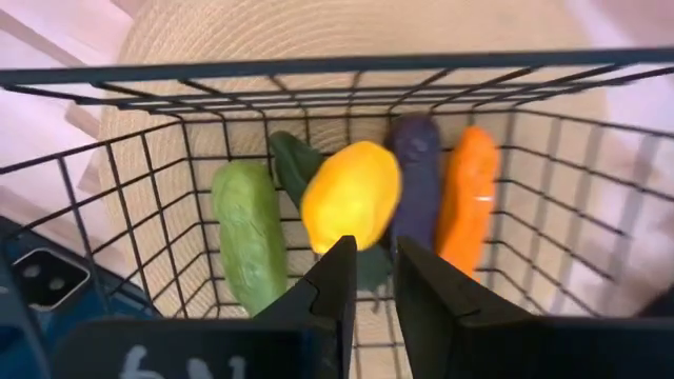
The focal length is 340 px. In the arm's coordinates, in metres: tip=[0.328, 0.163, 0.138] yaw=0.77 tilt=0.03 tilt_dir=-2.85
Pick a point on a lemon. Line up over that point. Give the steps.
Lemon: pixel (352, 197)
Going straight down, the gripper lands at: (365, 174)
Error right in the image ≈ -0.007 m
Error up in the image ≈ -0.011 m
Image right, in the arm's axes = (cos(yaw), sin(yaw)) = (cos(0.77), sin(0.77)) = (0.718, 0.696)
Image up, in the arm's axes = (-sin(yaw), cos(yaw)) = (-0.696, 0.718)
Move = error right × image right + error up × image up = -0.007 × (0.718, 0.696) + (-0.011) × (-0.696, 0.718) = (0.003, -0.013) m
Target = tip + move = (0.328, 0.163) + (0.003, -0.013) = (0.331, 0.150) m
Length of the move = √(0.003² + (-0.013)²) = 0.013 m
Lined up already (within 0.02 m)? 0.013 < 0.02, so yes
